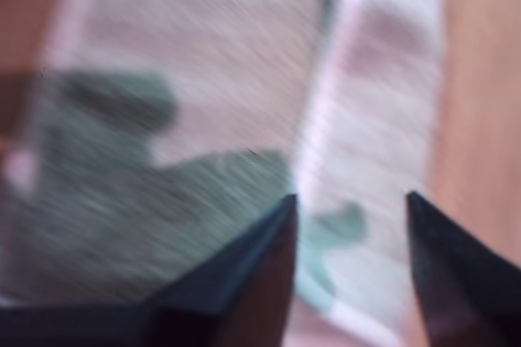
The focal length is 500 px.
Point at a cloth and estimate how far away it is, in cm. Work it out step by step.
Pixel: (242, 56)
Edge pixels: (44, 55), (434, 110)
Size in pixels = √((434 − 44)² + (110 − 55)²) = 394 px
Actual size ≈ 20.8 cm
Depth = focal length × actual size / size in pixels = 500 × 20.8 / 394 = 26.4 cm
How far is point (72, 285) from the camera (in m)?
0.23
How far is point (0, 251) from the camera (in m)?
0.23
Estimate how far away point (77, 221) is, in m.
0.24
